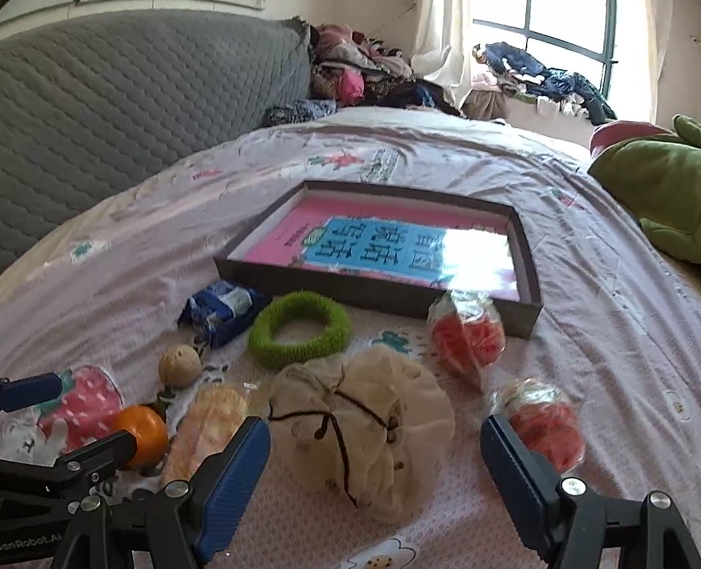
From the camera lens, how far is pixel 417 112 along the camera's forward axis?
1.496 meters

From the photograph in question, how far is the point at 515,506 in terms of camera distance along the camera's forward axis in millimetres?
68

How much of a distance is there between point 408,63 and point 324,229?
90.81 inches

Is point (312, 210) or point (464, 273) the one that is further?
point (312, 210)

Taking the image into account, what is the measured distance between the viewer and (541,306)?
234mm

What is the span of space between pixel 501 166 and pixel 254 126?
0.986 m

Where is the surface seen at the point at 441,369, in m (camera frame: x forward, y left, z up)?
(0.212, -0.061, -0.057)

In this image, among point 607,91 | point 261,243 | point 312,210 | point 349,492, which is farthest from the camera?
point 607,91

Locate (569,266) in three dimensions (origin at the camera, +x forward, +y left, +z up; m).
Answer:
(0.338, -0.261, 0.030)

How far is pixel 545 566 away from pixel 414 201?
16.97 inches

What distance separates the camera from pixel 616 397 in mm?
178

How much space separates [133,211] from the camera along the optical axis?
1.624ft

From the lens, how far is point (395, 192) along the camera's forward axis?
45.0 cm

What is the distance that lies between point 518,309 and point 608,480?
149 millimetres

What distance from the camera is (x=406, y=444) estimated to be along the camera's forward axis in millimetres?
139

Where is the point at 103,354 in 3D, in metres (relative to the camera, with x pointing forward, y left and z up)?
(0.232, 0.223, -0.052)

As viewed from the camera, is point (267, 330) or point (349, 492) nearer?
point (349, 492)

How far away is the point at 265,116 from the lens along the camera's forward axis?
125.9 cm

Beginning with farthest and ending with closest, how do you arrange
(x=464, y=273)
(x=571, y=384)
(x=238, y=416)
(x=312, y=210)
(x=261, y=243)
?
1. (x=312, y=210)
2. (x=261, y=243)
3. (x=464, y=273)
4. (x=571, y=384)
5. (x=238, y=416)

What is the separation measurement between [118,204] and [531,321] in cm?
75.5

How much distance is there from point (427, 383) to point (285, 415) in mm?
73

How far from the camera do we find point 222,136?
3.422 feet

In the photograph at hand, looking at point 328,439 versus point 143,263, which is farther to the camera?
point 143,263
